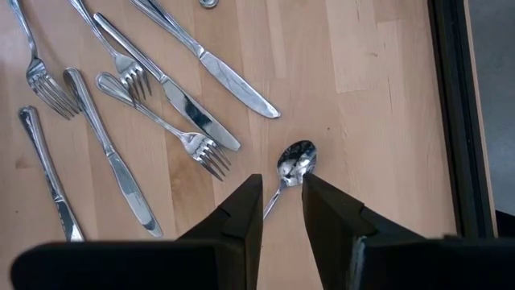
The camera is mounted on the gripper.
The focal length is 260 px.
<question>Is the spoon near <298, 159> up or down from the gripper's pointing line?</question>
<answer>Down</answer>
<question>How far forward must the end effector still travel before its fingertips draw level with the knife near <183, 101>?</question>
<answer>19.0 centimetres</answer>
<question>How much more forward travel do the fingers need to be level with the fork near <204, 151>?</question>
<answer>16.8 centimetres</answer>
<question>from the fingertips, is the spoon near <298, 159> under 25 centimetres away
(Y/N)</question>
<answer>Y</answer>
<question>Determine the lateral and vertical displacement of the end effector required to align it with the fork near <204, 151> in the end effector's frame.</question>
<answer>Left by 6.7 centimetres; down by 5.2 centimetres</answer>
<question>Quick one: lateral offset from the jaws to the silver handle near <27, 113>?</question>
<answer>Left by 27.9 centimetres</answer>
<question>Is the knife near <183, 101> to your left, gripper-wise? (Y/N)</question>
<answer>Y</answer>
